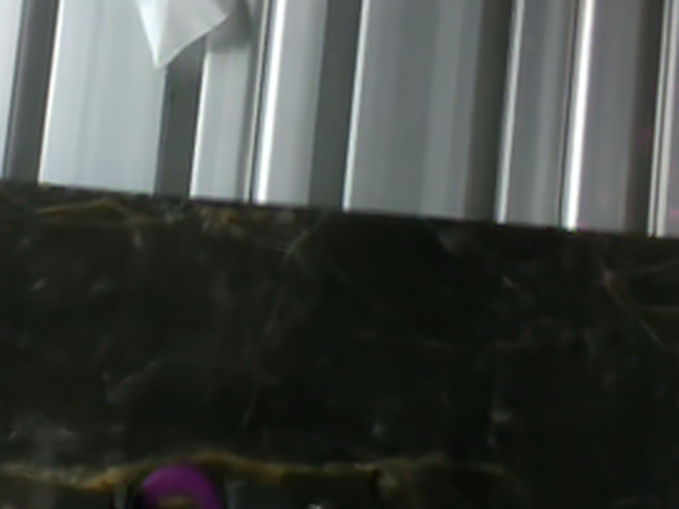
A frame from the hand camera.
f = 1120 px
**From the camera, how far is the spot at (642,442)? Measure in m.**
0.297 metres

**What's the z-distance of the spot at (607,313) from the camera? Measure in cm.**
29.7 centimetres

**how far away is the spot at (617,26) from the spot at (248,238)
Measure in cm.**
11.0 centimetres

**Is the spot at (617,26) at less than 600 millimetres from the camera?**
Yes

